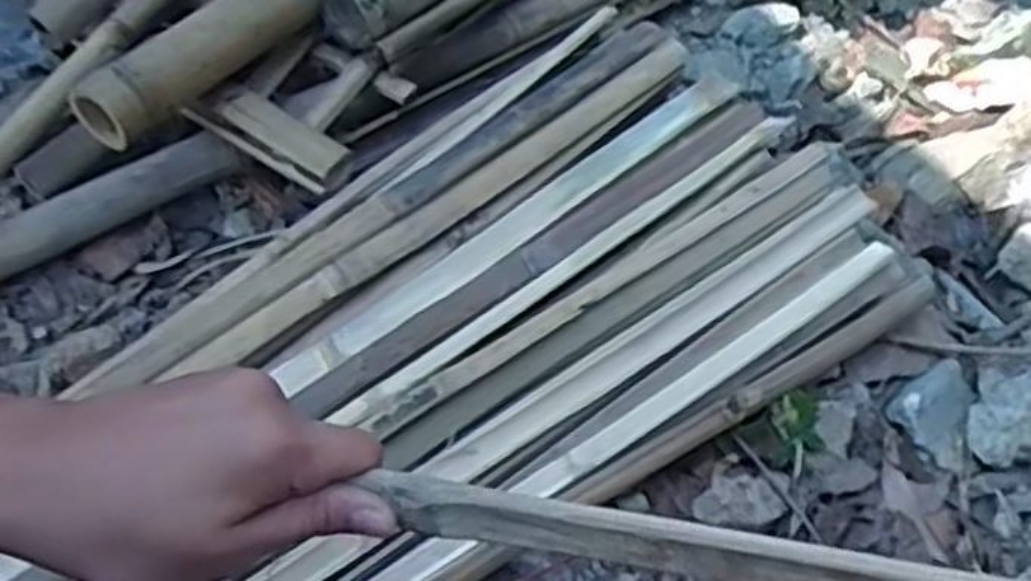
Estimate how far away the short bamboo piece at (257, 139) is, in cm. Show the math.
Edge pixels: (187, 105), (326, 189)
Physical span: about 16.4 cm
Span in pixels = sqrt((326 - 187)^2 + (189 - 105)^2) = 162 px
Focal length: about 1000 px
Depth = focal length * physical span / span in pixels = 1000 * 16.4 / 162 = 101.2 cm
